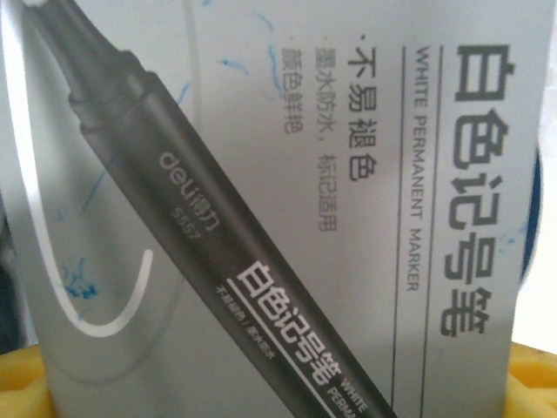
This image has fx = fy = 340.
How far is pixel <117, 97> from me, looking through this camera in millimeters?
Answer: 52 mm
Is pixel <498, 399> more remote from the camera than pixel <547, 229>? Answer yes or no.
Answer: No
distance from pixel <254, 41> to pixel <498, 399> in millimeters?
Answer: 73 mm
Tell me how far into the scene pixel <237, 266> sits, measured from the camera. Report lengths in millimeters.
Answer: 60 mm
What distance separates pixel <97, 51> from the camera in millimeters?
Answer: 50 mm
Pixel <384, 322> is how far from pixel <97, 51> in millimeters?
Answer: 65 mm
